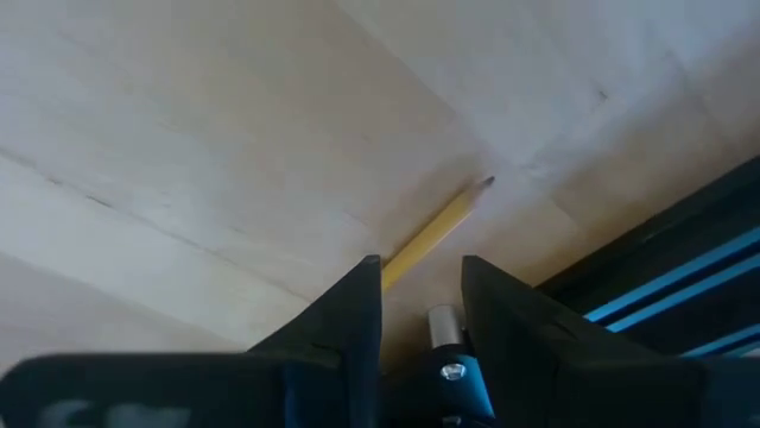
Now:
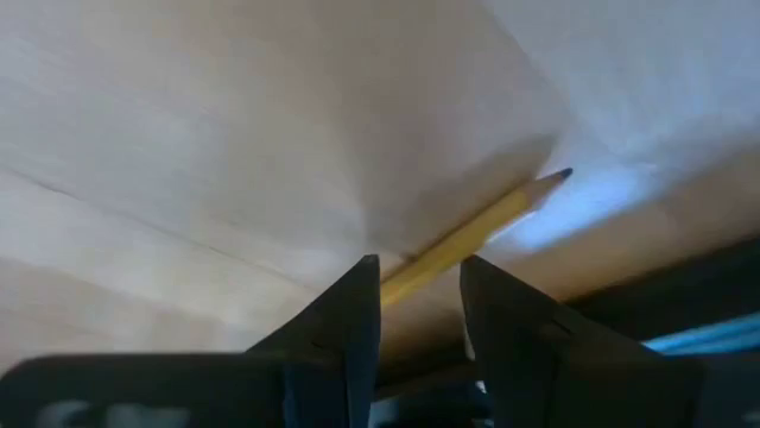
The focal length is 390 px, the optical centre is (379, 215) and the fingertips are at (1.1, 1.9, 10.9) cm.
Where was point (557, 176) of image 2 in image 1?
[486, 182]
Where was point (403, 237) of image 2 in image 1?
[377, 241]
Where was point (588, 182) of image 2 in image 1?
[500, 187]
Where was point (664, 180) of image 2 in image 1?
[551, 183]
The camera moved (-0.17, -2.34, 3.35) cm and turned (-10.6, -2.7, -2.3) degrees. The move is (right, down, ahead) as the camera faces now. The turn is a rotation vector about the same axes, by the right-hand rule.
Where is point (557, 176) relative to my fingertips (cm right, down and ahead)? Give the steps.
Match in image 1: (486, 182)
Lens distortion: small
Without the rotation = (486, 182) rotated by (10.6, 2.7, 2.3) degrees = (513, 111)
Parallax in y = 111 - 176 = -65 px
Pixels from centre = 111 - 215 = -104 px
Depth = (focal length × move down - pixels from centre × move ahead) / parallax = (390 × (-2.34) - (-104) × 3.35) / (-65) = (-912.6 - (-348.4)) / (-65) = -564.2 / (-65) = 8.7 cm
Right of the camera = (x - centre x) × depth / focal length = (557 - 379) × 8.7 / 390 = 4.0 cm
Down from the camera = (y - centre y) × depth / focal length = (176 - 215) × 8.7 / 390 = -0.9 cm
Offset = (right, down, depth) - fingertips = (4.0, -0.9, 8.7) - (1.1, 1.9, 10.9) = (2.9, -2.8, -2.2) cm
Between the fingers? no
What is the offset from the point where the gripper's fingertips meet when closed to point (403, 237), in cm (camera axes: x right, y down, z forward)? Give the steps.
Match in image 1: (377, 241)
Lens distortion: small
Without the rotation = (377, 241) rotated by (10.6, 2.7, 2.3) degrees = (396, 169)
Parallax in y = 169 - 237 = -68 px
Pixels from centre = 169 - 215 = -46 px
Depth = (focal length × move down - pixels from centre × move ahead) / parallax = (390 × (-2.34) - (-46) × 3.35) / (-68) = (-912.6 - (-154.1)) / (-68) = -758.5 / (-68) = 11.2 cm
Right of the camera = (x - centre x) × depth / focal length = (403 - 379) × 11.2 / 390 = 0.7 cm
Down from the camera = (y - centre y) × depth / focal length = (237 - 215) × 11.2 / 390 = 0.6 cm
Offset = (right, down, depth) - fingertips = (0.7, 0.6, 11.2) - (1.1, 1.9, 10.9) = (-0.4, -1.3, 0.3) cm
Between the fingers? maybe
